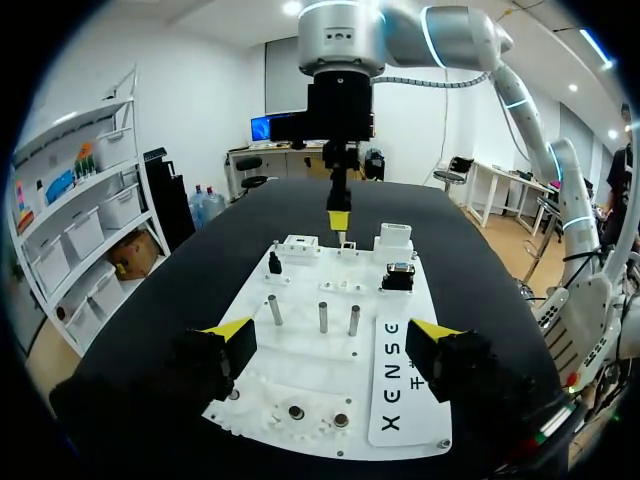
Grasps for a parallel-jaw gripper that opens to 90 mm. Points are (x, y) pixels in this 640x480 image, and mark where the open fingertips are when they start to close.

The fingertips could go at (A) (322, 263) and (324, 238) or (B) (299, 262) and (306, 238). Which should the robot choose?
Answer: B

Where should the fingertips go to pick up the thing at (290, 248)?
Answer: [[276, 251], [323, 244]]

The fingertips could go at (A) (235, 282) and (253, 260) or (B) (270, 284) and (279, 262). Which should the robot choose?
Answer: B

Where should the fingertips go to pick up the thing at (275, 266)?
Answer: [[262, 271], [292, 274]]

